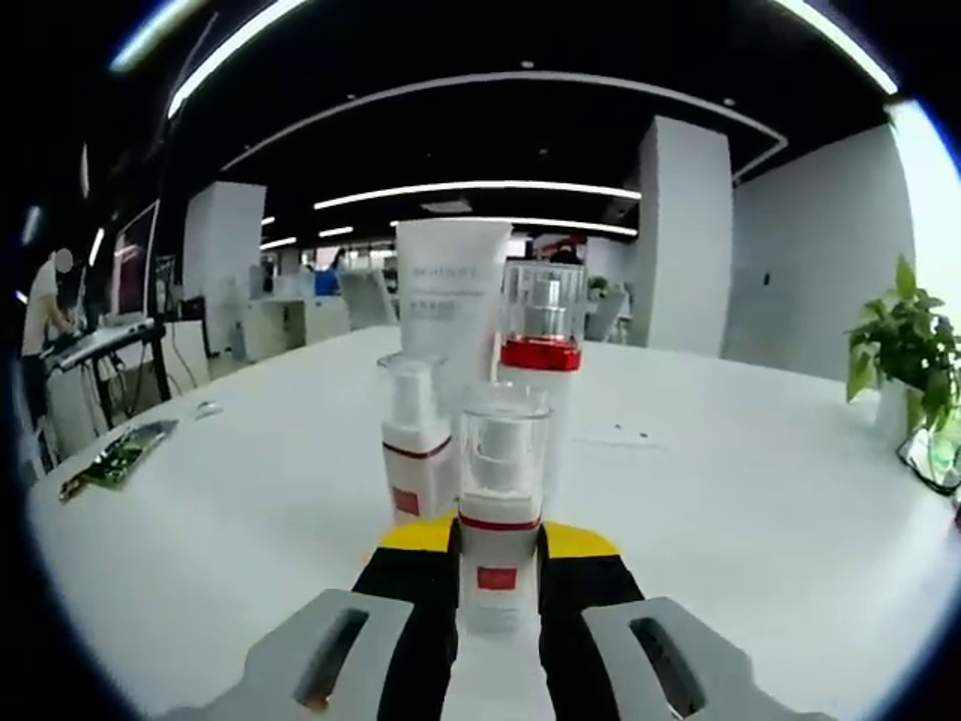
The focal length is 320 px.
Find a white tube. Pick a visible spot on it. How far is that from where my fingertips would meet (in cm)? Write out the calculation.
Where the fingertips would meet: at (525, 505), depth ≈ 12.8 cm
White tube: at (448, 262), depth ≈ 14.4 cm
Ahead = object depth − fingertip depth = 14.4 − 12.8 = 1.6 cm
Right of the fingertips ≈ -3.6 cm
Down from the fingertips ≈ -11.0 cm
Straight-line distance = √(ahead² + right² + down²) = √(1.6² + (-3.6)² + (-11.0)²) = 11.7 cm
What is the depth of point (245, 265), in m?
3.11
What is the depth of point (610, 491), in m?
0.24
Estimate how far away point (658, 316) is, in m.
2.32
